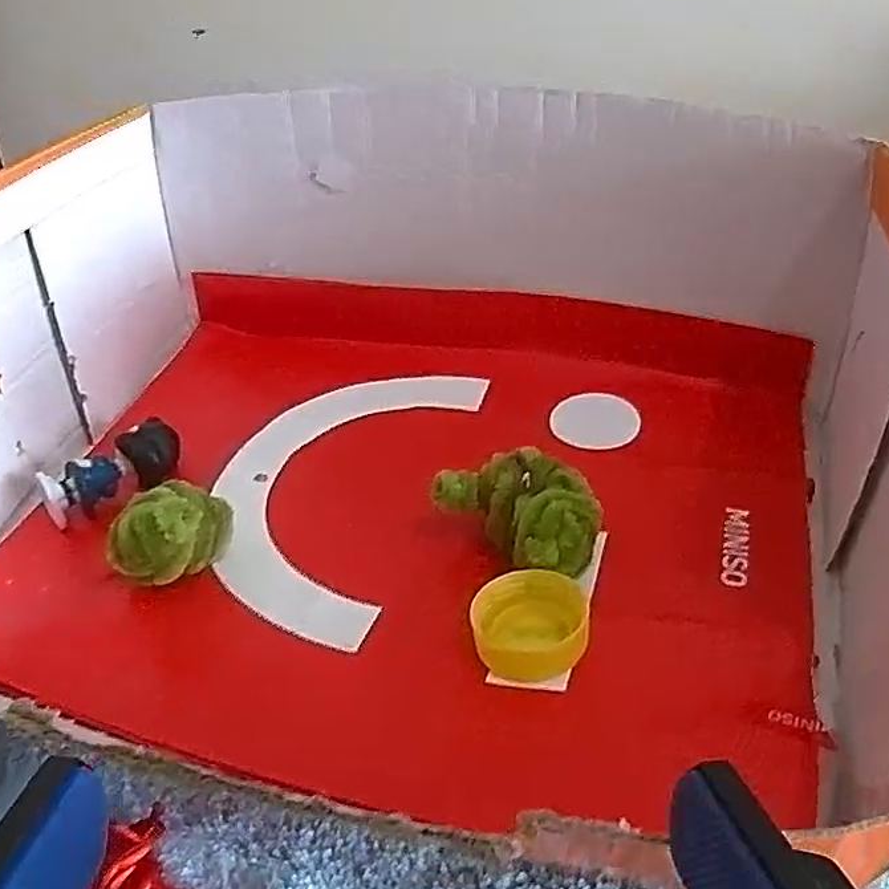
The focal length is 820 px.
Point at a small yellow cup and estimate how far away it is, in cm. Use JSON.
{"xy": [524, 616], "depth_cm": 21.3}
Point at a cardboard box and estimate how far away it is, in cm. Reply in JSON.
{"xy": [555, 202], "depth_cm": 27.1}
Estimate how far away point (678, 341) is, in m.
0.284
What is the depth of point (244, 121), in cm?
28.6
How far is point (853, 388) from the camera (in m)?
0.232
